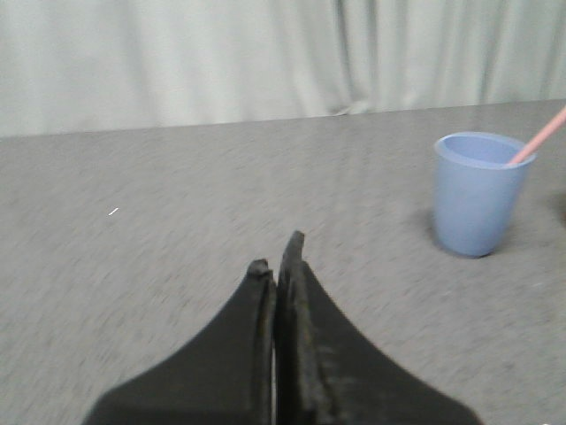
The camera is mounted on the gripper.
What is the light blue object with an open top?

A cup

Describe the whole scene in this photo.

A gray, speckled surface stretches back to a pale, curtain-like backdrop with vertical folds. A light blue cup with a pink stick-like item in it stands on the right. Dark gripper fingers reach up from the bottom of the view, and part of a dark object shows at the right edge.

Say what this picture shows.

A robot gripper's view of a gray surface with a blue cup on it and a pale, folded backdrop behind.

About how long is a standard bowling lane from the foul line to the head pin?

It is about 18.3 meters, or 60 feet, long.

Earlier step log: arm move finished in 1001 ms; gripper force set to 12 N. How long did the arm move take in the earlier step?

1001 ms

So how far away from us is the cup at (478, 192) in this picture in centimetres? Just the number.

37.8

